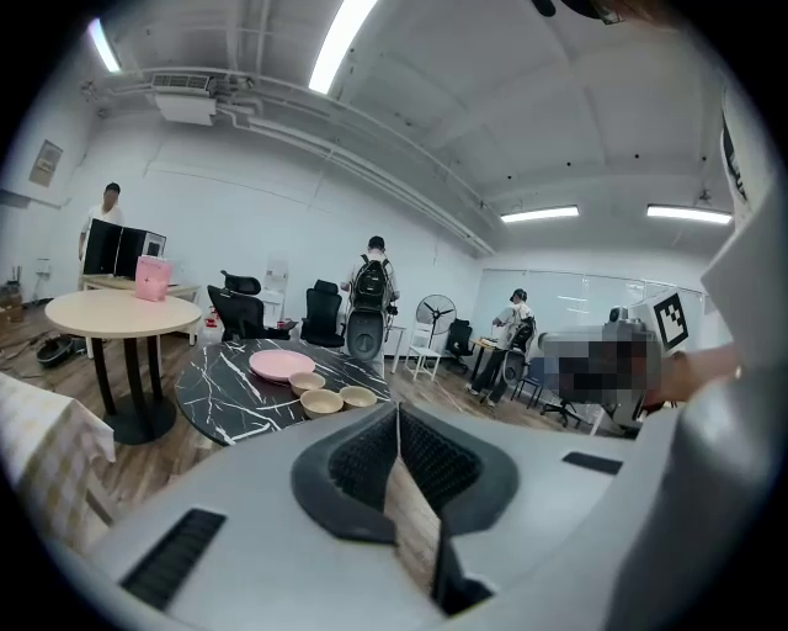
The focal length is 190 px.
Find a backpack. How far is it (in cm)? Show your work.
Pixel: (371, 287)
Opposite edges: (369, 309), (372, 260)
Apparent size = sqrt((372 - 369)^2 + (309 - 260)^2) = 49 px
Actual size: about 44.7 cm
Depth = focal length * actual size / apparent size = 190 * 44.7 / 49 = 173.3 cm
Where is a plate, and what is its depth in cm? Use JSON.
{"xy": [275, 365], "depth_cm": 63.9}
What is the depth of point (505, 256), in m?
3.684
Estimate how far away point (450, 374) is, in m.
3.303
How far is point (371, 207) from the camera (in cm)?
270.0
